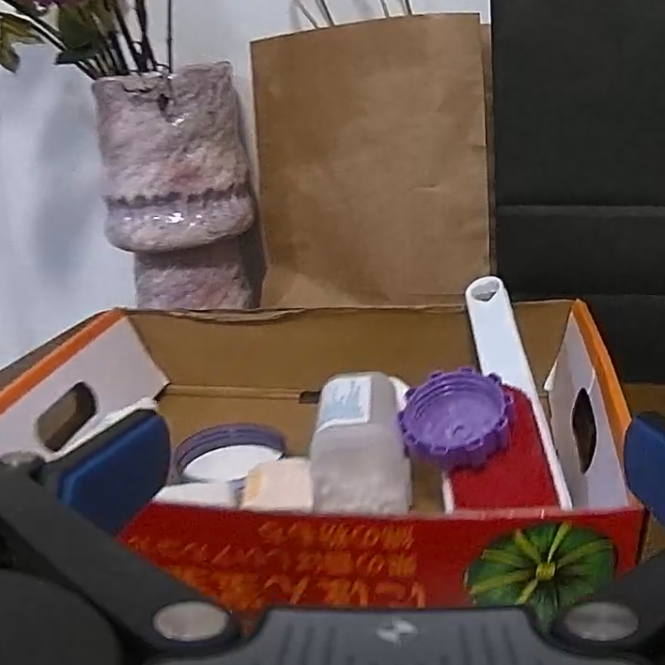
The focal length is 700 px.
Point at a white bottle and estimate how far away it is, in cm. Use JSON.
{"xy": [358, 461], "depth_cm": 29.8}
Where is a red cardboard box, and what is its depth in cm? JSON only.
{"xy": [207, 368], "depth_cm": 49.2}
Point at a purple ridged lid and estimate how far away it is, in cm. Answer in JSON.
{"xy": [456, 415], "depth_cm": 31.6}
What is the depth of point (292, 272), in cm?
59.8
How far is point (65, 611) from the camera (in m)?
0.05
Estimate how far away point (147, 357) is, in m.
0.49
